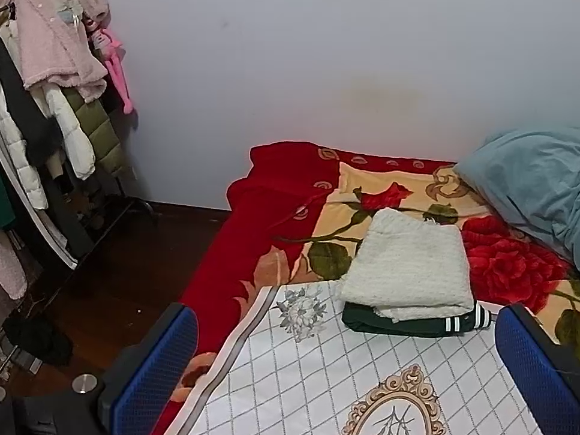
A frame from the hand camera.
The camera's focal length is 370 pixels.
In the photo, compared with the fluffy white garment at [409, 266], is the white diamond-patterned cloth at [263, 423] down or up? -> down
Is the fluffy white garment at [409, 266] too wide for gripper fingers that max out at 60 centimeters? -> no
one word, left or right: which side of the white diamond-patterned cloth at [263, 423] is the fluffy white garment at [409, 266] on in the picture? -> right
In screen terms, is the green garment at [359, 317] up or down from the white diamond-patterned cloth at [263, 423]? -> up
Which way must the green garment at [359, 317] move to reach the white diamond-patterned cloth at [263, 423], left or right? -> left
